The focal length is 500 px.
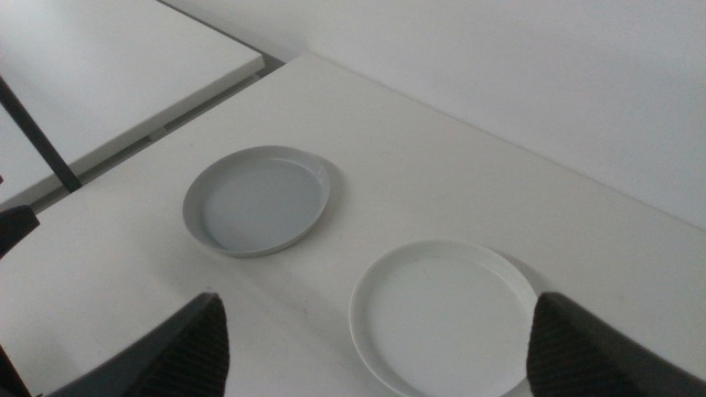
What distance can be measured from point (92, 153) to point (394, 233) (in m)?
0.46

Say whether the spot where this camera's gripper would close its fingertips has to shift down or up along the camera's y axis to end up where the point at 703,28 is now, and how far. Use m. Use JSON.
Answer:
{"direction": "up", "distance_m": 0.184}

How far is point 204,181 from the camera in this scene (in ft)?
2.12

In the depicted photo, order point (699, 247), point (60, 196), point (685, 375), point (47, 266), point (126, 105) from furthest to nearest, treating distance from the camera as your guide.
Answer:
1. point (126, 105)
2. point (60, 196)
3. point (47, 266)
4. point (699, 247)
5. point (685, 375)

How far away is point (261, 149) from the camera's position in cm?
66.7

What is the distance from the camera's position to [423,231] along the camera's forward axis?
1.903ft

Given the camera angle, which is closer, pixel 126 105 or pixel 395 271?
pixel 395 271

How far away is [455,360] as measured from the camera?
1.538 ft

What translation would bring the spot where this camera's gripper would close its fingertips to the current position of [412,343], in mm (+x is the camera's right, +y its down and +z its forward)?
(57, 106, 364)

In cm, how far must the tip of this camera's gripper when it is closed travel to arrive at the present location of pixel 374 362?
36.9

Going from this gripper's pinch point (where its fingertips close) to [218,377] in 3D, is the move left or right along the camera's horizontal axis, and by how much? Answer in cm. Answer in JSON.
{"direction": "left", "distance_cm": 3.5}

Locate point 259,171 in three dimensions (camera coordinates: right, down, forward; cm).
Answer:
(-11.4, -3.9, 66.3)

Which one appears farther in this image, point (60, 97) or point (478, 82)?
point (60, 97)

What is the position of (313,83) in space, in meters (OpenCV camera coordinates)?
(-0.051, -0.190, 0.803)

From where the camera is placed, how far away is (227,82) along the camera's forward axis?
84.5 centimetres

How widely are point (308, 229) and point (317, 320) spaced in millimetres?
114

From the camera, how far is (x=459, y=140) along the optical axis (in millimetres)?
682

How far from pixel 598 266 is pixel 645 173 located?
0.12 meters

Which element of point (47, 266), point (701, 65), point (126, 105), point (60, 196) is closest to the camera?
point (701, 65)

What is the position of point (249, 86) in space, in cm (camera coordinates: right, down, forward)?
(-15.5, -18.6, 81.0)

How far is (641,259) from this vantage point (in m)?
0.53

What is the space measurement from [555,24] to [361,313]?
36.6 centimetres

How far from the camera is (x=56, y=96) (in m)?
0.83

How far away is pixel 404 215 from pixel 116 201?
0.38 metres

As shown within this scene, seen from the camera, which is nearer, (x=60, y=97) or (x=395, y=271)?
(x=395, y=271)

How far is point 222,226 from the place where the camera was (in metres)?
0.60

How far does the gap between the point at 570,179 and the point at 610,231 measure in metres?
0.09
